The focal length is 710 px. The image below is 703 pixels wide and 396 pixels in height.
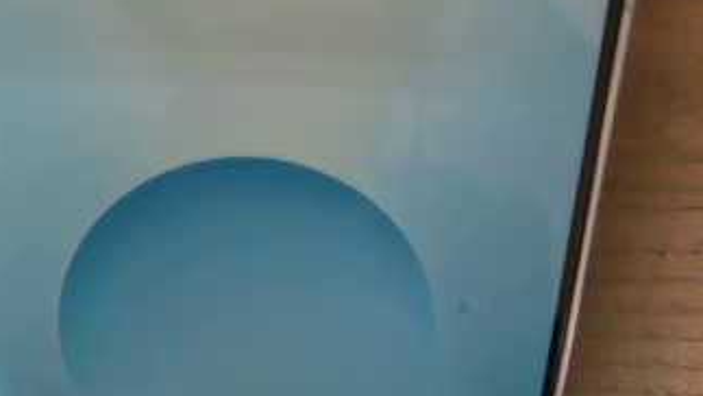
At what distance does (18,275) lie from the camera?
0.067m

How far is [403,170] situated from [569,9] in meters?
0.020

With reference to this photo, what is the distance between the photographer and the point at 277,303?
0.072m

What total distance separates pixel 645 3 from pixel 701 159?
19 mm

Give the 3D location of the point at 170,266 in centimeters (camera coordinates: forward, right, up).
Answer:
(6.9, -1.8, -0.7)

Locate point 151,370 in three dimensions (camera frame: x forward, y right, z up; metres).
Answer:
(0.072, -0.021, -0.018)

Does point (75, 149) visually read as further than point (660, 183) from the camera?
No

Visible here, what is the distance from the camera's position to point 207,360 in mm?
73

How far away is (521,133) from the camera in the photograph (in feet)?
0.229

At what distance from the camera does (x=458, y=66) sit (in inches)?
2.65

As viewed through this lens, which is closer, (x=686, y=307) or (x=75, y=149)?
(x=75, y=149)

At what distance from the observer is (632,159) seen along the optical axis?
84 millimetres

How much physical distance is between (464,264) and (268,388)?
24mm

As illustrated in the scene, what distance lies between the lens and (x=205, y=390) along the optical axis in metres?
0.074

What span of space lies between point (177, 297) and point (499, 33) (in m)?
0.039

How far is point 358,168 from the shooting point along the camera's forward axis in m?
0.069

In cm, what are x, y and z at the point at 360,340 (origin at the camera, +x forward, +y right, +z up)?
(7.4, 0.1, -1.5)

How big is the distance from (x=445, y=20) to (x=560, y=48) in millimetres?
11

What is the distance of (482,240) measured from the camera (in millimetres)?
73
